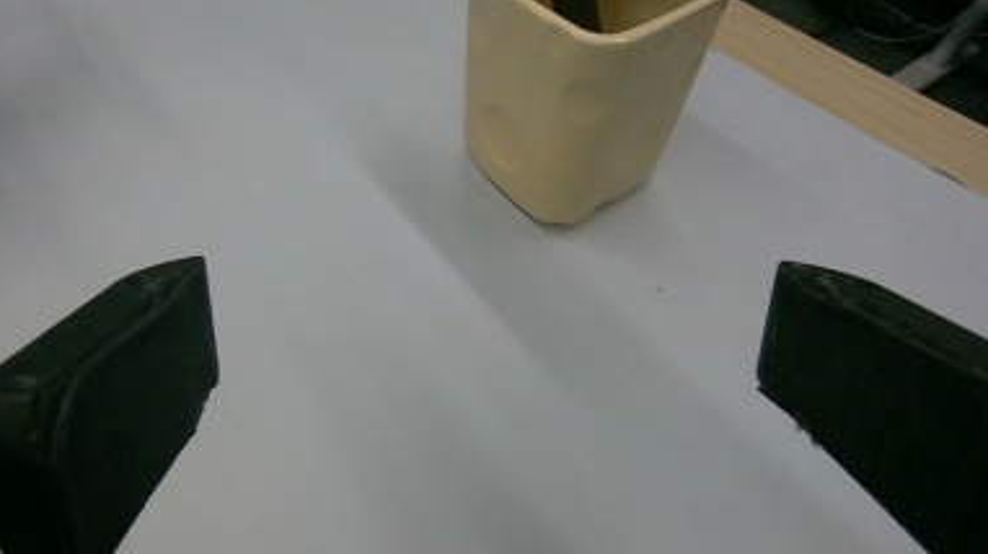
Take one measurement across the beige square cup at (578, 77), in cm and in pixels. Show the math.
Actual size ≈ 9.5 cm
Opposite edges: (466, 77), (694, 77)
Apparent size = 694 - 466 = 228 px
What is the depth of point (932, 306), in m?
0.250
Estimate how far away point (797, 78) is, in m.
0.375
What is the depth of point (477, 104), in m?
0.262
